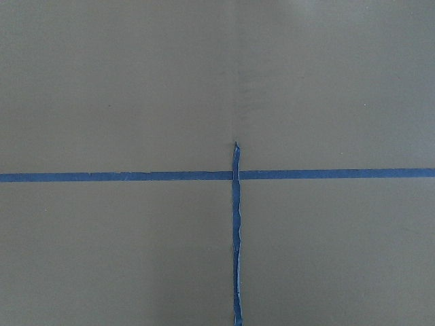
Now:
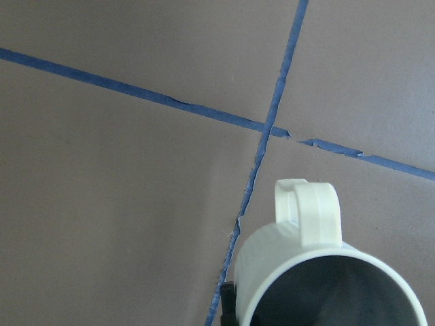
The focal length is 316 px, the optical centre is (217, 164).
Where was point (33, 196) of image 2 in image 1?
[397, 289]
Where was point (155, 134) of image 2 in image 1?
out of view
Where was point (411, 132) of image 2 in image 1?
out of view
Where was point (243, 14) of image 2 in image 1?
out of view
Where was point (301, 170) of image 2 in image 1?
out of view
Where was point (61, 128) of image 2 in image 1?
[408, 222]
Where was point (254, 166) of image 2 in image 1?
out of view
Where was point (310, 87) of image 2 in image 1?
out of view
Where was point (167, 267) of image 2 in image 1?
out of view
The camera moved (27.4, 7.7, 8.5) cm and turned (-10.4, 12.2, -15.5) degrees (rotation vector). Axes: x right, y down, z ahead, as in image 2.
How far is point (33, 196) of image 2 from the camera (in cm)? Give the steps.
Same point in image 1: (397, 289)
Lens distortion: small
With the camera's turn undone = (397, 289) rotated by (10.4, -12.2, 15.5) degrees = (283, 249)
Shift in x = 283 − 33 = 250 px
Pixels from centre = 283 − 217 = 66 px
Depth = (focal length × move right − pixels from centre × move ahead) ÷ shift = (316 × 27.4 − 66 × 8.5) ÷ 250 = (8658.4 − 561) ÷ 250 = 8097.4 ÷ 250 = 32.4 cm
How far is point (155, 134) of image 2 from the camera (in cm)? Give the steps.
Same point in image 1: out of view, so can't triangulate
Depth ≈ 33.2 cm
